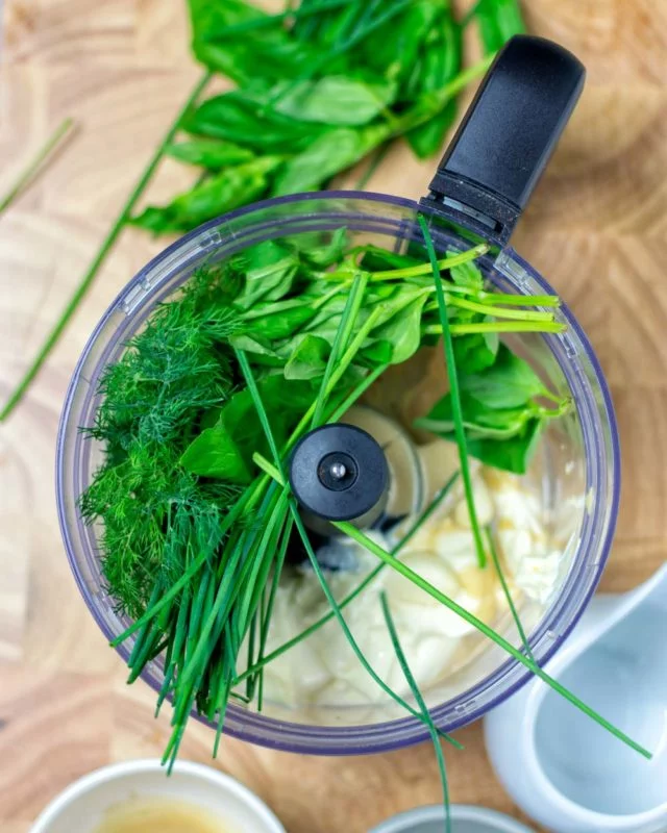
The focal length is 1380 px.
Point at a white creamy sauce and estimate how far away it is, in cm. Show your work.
Position in the image: (409, 603)
Endpoints: (265, 690), (542, 520)
Apparent span = √((542 - 265)² + (690 - 520)²) = 325 px
Physical span ≈ 11.7 cm
Depth = focal length × physical span / apparent span = 1380 × 11.7 / 325 = 49.7 cm
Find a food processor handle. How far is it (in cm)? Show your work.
Position in the image: (508, 136)
Endpoints: (464, 222), (553, 43)
Apparent span = √((553 - 464)² + (222 - 43)²) = 200 px
Physical span ≈ 6.3 cm
Depth = focal length × physical span / apparent span = 1380 × 6.3 / 200 = 43.5 cm
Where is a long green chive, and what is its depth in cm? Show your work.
Position in the image: (310, 548)
Endpoints: (241, 354), (456, 745)
Apparent span = √((456 - 241)² + (745 - 354)²) = 446 px
Physical span ≈ 13.8 cm
Depth = focal length × physical span / apparent span = 1380 × 13.8 / 446 = 42.7 cm
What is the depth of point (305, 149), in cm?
52.5
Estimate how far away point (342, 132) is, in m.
0.52
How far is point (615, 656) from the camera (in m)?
0.52
